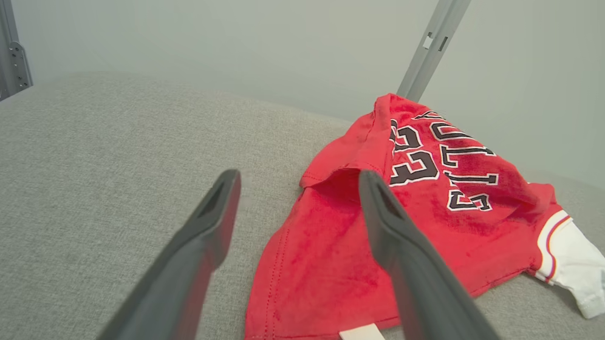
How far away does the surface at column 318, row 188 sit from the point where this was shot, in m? Approximately 0.266 meters.
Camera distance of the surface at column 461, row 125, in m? 0.842 meters.
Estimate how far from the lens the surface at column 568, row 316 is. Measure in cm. 26.3 centimeters, roughly.
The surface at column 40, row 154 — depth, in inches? The surface at column 40, row 154 sits about 9.9 inches away.
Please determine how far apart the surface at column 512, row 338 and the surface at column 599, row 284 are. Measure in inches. Estimated: 4.7 inches.
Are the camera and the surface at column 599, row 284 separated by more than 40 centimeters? No.
